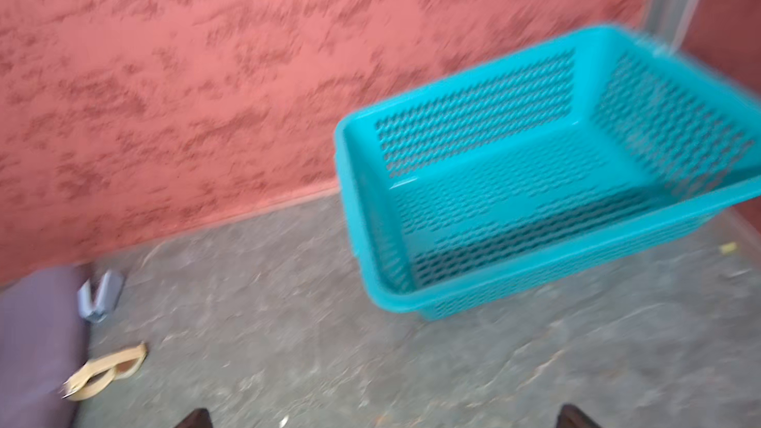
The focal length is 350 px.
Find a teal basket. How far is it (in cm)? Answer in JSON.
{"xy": [568, 155], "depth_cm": 43.9}
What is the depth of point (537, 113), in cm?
45.4
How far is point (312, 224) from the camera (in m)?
0.481
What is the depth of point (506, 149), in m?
0.468
